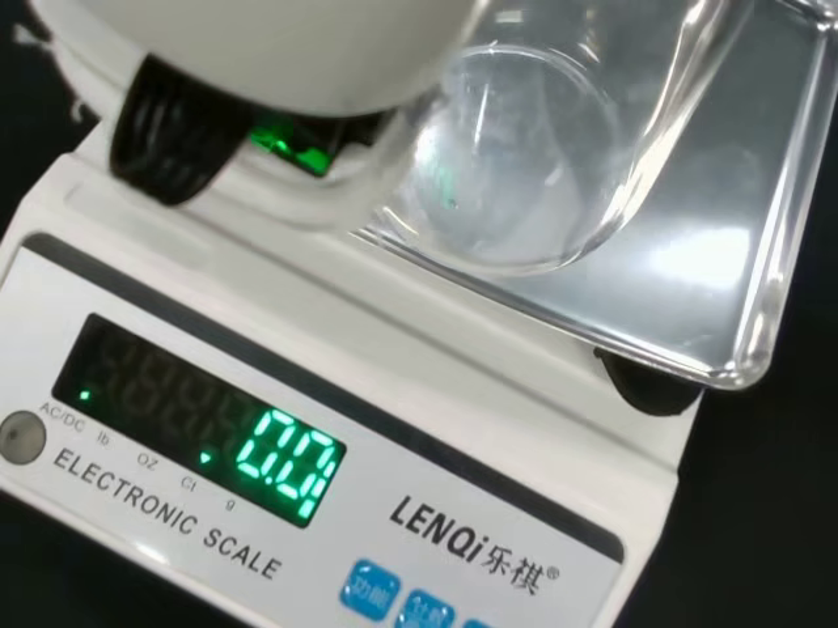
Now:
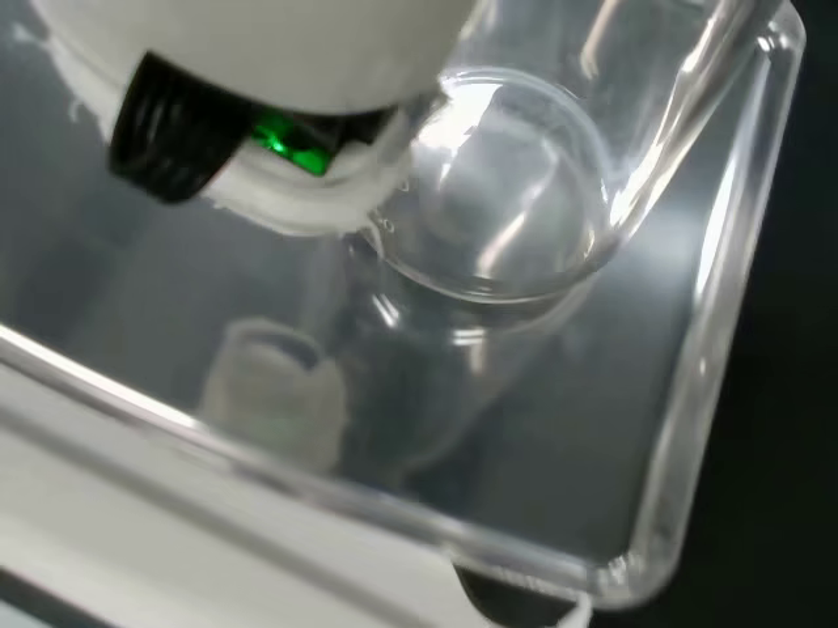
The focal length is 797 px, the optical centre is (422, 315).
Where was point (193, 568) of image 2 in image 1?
[417, 366]
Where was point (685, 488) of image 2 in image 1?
[769, 323]
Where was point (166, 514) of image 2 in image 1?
[396, 329]
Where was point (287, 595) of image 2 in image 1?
[482, 388]
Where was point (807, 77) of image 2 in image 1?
out of view
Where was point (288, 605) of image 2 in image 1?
[484, 394]
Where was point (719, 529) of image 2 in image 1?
[784, 367]
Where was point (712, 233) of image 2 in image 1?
[785, 152]
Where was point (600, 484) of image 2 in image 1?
[708, 319]
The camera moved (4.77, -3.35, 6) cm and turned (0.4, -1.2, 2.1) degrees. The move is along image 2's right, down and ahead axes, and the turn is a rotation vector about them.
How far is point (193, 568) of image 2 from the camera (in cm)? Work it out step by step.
In image 1: (417, 366)
Lens distortion: small
Without the rotation = (417, 366) rotated by (-0.4, 1.2, -2.1) degrees = (436, 371)
Shift in x = 436 − 193 = 243 px
Pixels from centre = 436 − 422 = 14 px
Depth = (focal length × move right − pixels from centre × move ahead) ÷ shift = (797 × 4.77 − 14 × 6) ÷ 243 = (3801.69 − 84) ÷ 243 = 3717.69 ÷ 243 = 15.3 cm
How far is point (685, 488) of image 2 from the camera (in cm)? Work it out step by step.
In image 1: (769, 323)
Lens distortion: small
Without the rotation = (769, 323) rotated by (-0.4, 1.2, -2.1) degrees = (789, 316)
Shift in y = 316 − 488 = -172 px
Pixels from centre = 316 − 315 = 1 px
Depth = (focal length × move down − pixels from centre × move ahead) ÷ shift = (797 × (-3.35) − 1 × 6) ÷ (-172) = (-2669.95 − 6) ÷ (-172) = -2675.95 ÷ (-172) = 15.6 cm
